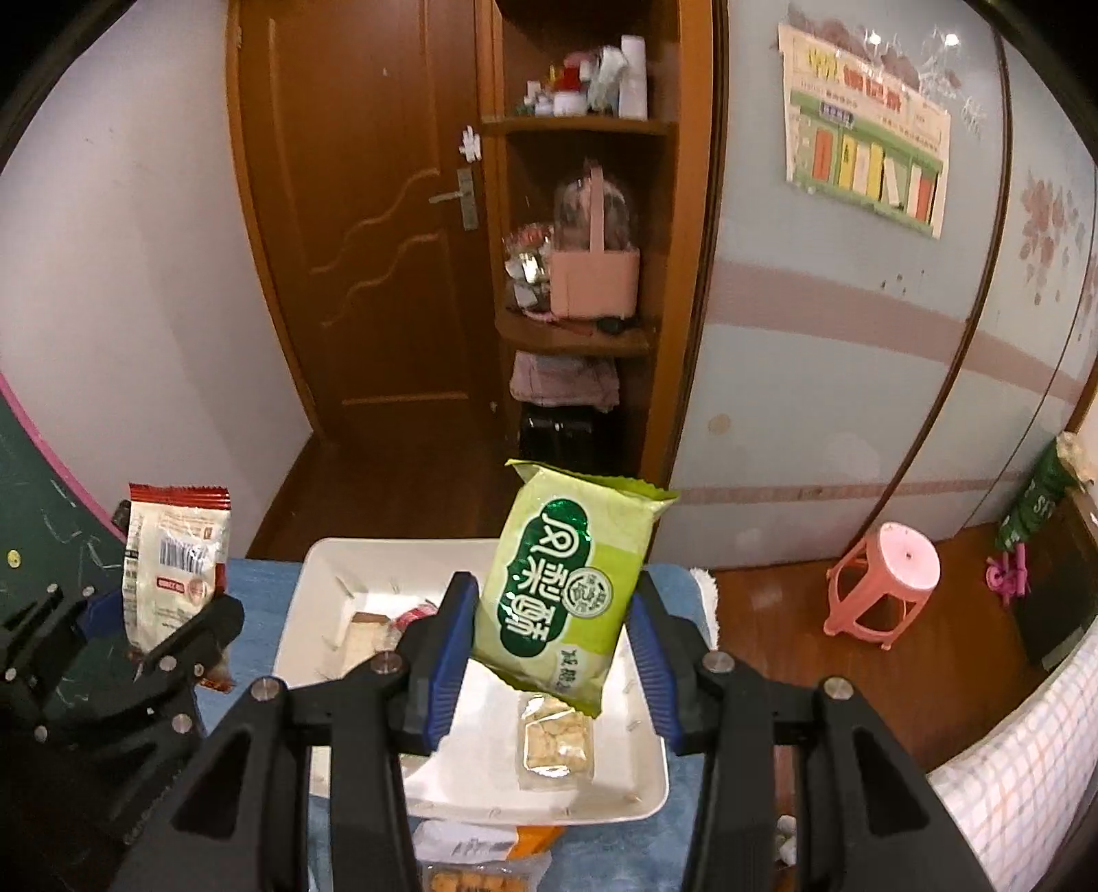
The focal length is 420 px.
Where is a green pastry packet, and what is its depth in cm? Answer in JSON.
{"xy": [574, 543], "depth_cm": 11.1}
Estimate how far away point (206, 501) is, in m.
0.123
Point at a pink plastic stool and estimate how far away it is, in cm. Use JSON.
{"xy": [901, 565], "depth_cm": 81.7}
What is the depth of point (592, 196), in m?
0.637
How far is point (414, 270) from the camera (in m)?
1.192
